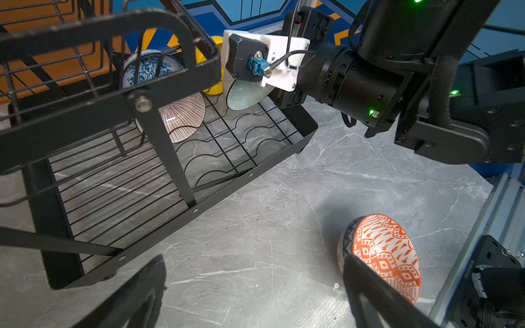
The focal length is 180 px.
Sliding the pinkish striped bowl at pixel x=184, y=113 over to the orange-white bowl at pixel x=381, y=249 would move it in the image in this vertical direction: down.
To line up with the orange-white bowl at pixel x=381, y=249, the gripper should sidestep right.
Moving the pinkish striped bowl at pixel x=184, y=113 over to the orange-white bowl at pixel x=381, y=249 requires a horizontal shift in the frame to the right.
